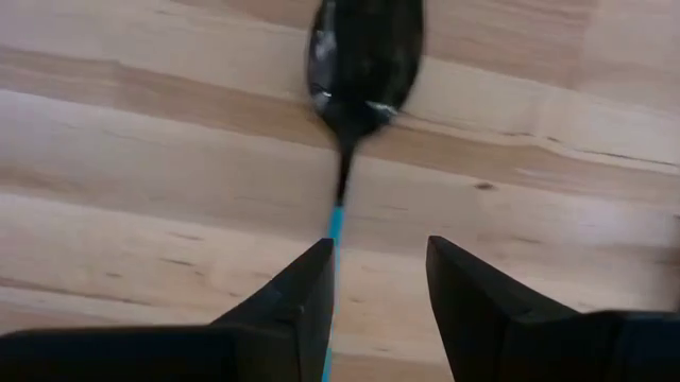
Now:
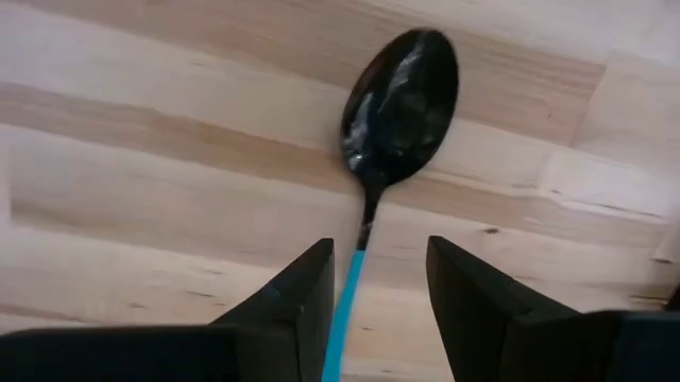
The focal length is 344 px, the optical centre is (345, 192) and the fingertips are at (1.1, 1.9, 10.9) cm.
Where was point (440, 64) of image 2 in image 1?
out of view
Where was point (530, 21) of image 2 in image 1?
out of view
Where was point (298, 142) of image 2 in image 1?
[266, 92]
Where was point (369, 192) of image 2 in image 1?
[343, 144]
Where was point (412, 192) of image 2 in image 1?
[390, 143]
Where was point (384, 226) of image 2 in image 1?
[364, 181]
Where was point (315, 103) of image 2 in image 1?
[278, 49]
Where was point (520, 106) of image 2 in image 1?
[501, 42]
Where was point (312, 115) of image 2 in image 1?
[277, 61]
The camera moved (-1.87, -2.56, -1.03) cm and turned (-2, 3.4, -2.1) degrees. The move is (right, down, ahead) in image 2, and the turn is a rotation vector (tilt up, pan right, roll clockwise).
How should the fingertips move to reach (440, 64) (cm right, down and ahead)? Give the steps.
Same point in image 1: out of view, so can't triangulate
Depth ~ 11.4 cm
Right of the camera = (x - centre x) * depth / focal length = (440 - 345) * 11.4 / 344 = 3.1 cm
Down from the camera = (y - centre y) * depth / focal length = (64 - 192) * 11.4 / 344 = -4.2 cm
Offset = (right, down, depth) - fingertips = (3.1, -4.2, 11.4) - (1.1, 1.9, 10.9) = (2.0, -6.1, 0.5) cm
Between the fingers? no
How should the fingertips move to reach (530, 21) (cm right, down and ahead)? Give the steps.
Same point in image 1: out of view, so can't triangulate
Depth ~ 13.9 cm
Right of the camera ~ 7.6 cm
Down from the camera ~ -7.0 cm
Offset = (right, down, depth) - fingertips = (7.6, -7.0, 13.9) - (1.1, 1.9, 10.9) = (6.5, -8.9, 3.0) cm
Between the fingers? no
